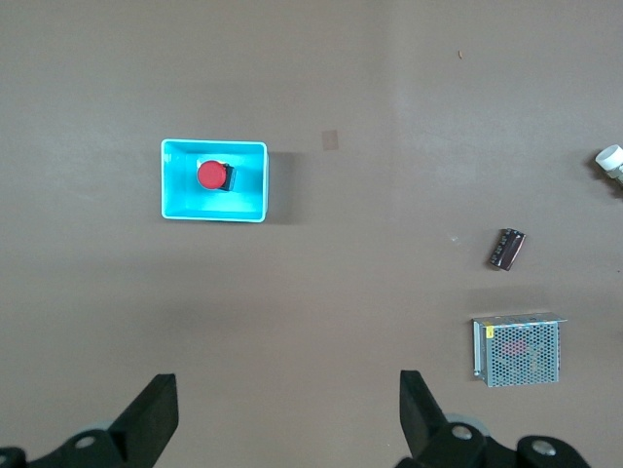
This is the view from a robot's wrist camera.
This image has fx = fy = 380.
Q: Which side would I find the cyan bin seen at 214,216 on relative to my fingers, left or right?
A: left
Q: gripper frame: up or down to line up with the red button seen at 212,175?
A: up
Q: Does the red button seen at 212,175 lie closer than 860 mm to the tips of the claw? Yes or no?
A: yes
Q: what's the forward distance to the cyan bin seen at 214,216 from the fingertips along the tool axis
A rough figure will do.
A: ~371 mm
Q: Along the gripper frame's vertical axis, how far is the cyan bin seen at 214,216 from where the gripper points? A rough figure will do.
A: 60 mm up
